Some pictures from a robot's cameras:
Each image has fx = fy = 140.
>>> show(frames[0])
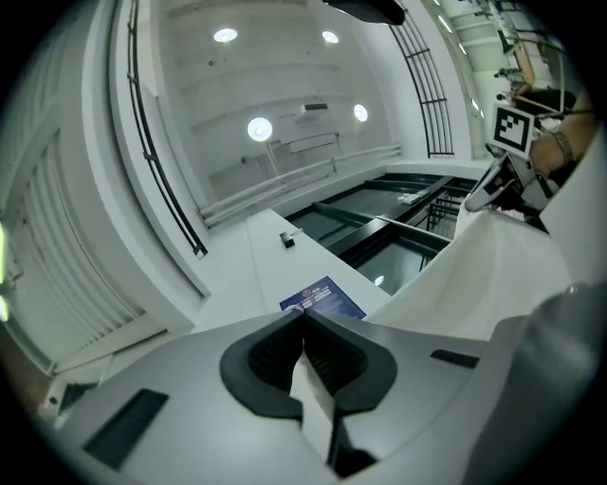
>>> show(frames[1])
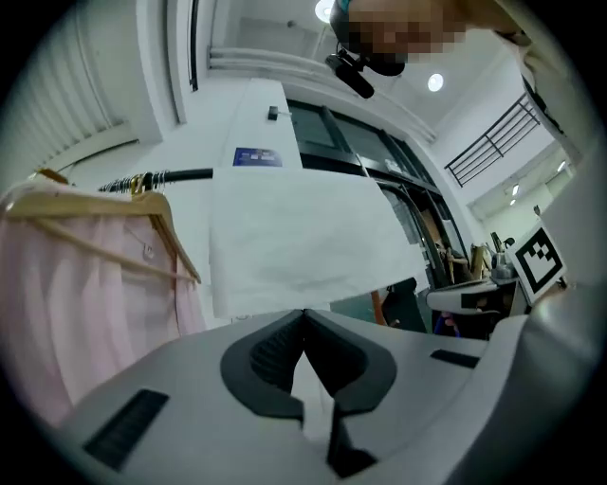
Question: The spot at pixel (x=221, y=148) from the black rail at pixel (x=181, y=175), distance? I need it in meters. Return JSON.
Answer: {"result_m": 0.75}

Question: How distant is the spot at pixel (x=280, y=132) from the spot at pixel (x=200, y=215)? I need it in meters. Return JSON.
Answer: {"result_m": 0.91}

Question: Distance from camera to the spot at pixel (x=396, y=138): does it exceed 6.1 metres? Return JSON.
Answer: {"result": false}

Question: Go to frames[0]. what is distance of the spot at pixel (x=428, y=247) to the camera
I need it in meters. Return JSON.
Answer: {"result_m": 1.12}

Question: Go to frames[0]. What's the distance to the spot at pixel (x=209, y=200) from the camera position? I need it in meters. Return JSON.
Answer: {"result_m": 3.03}

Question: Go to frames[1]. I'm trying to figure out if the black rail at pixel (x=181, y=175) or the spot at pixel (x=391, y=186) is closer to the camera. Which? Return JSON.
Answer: {"result": "black rail at pixel (x=181, y=175)"}

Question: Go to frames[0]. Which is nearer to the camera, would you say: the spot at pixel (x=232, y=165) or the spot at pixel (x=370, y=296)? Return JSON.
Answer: {"result": "spot at pixel (x=370, y=296)"}

